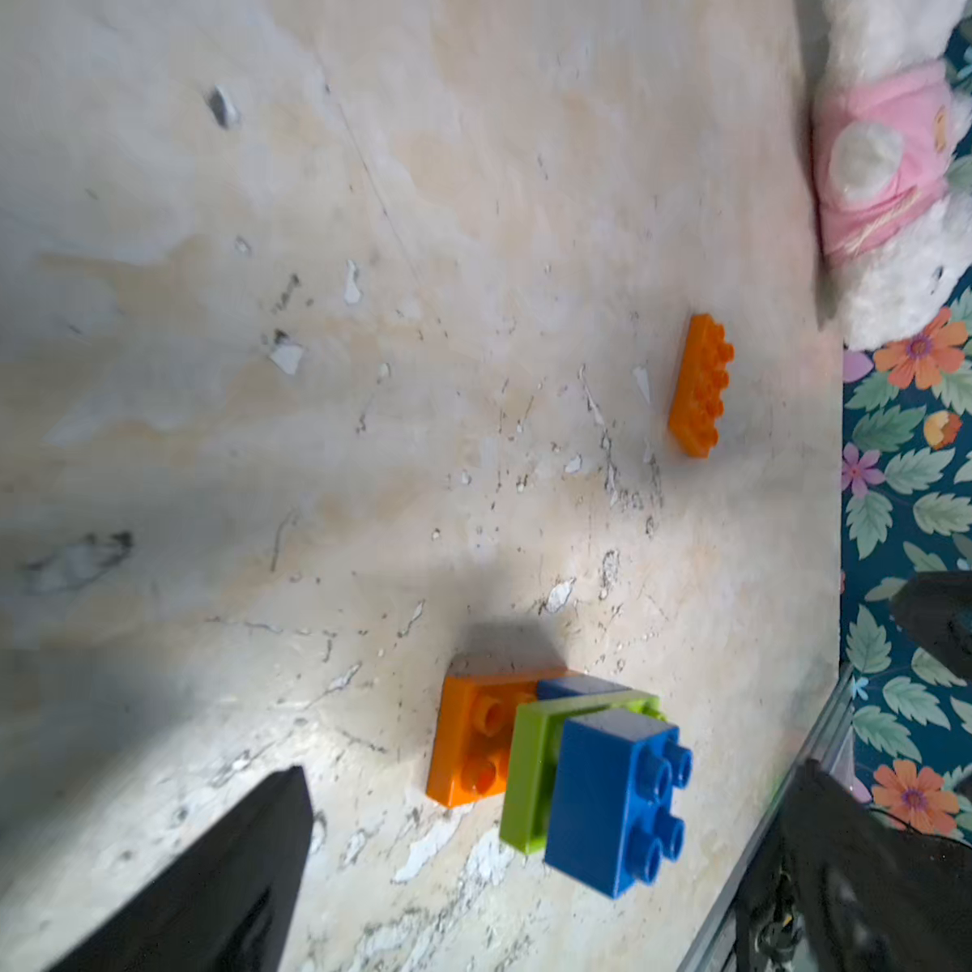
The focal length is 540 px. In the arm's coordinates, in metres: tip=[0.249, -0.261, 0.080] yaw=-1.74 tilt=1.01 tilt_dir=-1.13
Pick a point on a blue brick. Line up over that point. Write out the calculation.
Blue brick: pixel (624, 764)
Where the gripper would land: (346, 714)
Offset right in the picture ~ 0.033 m
Offset up in the picture ~ -0.008 m
Picture right, in the arm's axes = (cos(yaw), sin(yaw)) = (cos(-1.74), sin(-1.74)) = (-0.168, -0.986)
Picture up, in the arm's axes = (-sin(yaw), cos(yaw)) = (0.986, -0.168)
Move = offset right * picture right + offset up * picture up = 0.033 * (-0.168, -0.986) + (-0.008) * (0.986, -0.168) = (-0.013, -0.031) m
New position = tip + move = (0.249, -0.261) + (-0.013, -0.031) = (0.236, -0.292) m
Distance to move = sqrt((-0.013)**2 + (-0.031)**2) = 0.034 m
Lined up to begin with (within 0.02 m)? 0.034 >= 0.02, so no
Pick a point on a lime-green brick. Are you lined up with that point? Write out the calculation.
Lime-green brick: pixel (538, 720)
Where the gripper would land: (346, 714)
Offset right in the picture ~ 0.032 m
Offset up in the picture ~ -0.004 m
Picture right, in the arm's axes = (cos(yaw), sin(yaw)) = (cos(-1.74), sin(-1.74)) = (-0.168, -0.986)
Picture up, in the arm's axes = (-sin(yaw), cos(yaw)) = (0.986, -0.168)
Move = offset right * picture right + offset up * picture up = 0.032 * (-0.168, -0.986) + (-0.004) * (0.986, -0.168) = (-0.009, -0.031) m
New position = tip + move = (0.249, -0.261) + (-0.009, -0.031) = (0.240, -0.292) m
Distance to move = sqrt((-0.009)**2 + (-0.031)**2) = 0.032 m
Lined up (within 0.02 m)? 0.032 >= 0.02, so no
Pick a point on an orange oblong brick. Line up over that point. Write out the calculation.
Orange oblong brick: pixel (705, 359)
Where the gripper would land: (346, 714)
Offset right in the picture ~ 0.187 m
Offset up in the picture ~ 0.119 m
Picture right, in the arm's axes = (cos(yaw), sin(yaw)) = (cos(-1.74), sin(-1.74)) = (-0.168, -0.986)
Picture up, in the arm's axes = (-sin(yaw), cos(yaw)) = (0.986, -0.168)
Move = offset right * picture right + offset up * picture up = 0.187 * (-0.168, -0.986) + 0.119 * (0.986, -0.168) = (0.086, -0.204) m
New position = tip + move = (0.249, -0.261) + (0.086, -0.204) = (0.335, -0.465) m
Distance to move = sqrt(0.086**2 + (-0.204)**2) = 0.221 m
Lined up to begin with (within 0.02 m)? 0.221 >= 0.02, so no
